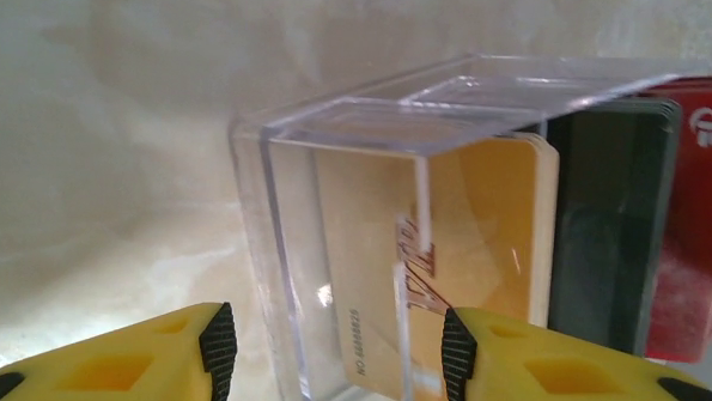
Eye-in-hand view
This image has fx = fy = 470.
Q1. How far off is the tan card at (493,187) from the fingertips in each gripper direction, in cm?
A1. 3.3 centimetres to the right, then 2.1 centimetres up, then 2.0 centimetres forward.

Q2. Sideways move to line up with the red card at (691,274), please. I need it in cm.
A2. 10.1 centimetres to the right.

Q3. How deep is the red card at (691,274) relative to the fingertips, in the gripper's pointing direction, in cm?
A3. 3.7 centimetres.

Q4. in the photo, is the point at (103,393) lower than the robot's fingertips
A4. Yes.

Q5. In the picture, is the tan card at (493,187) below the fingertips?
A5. No.

